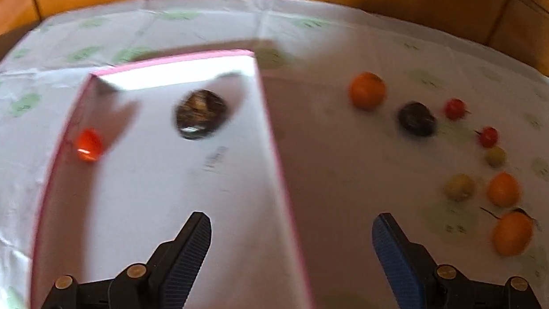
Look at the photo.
In the real world, how wide is the dark fruit at (x=200, y=114)?
Options: 4.7 centimetres | 36.7 centimetres | 18.5 centimetres | 9.3 centimetres

4.7 centimetres

Distance of the pink-rimmed tray at (x=249, y=217) from the lens?
Options: 18.6 centimetres | 28.6 centimetres

18.6 centimetres

What depth does the camera see the red tomato at (x=88, y=145) at?
Options: 31.3 centimetres | 18.5 centimetres | 52.8 centimetres

18.5 centimetres

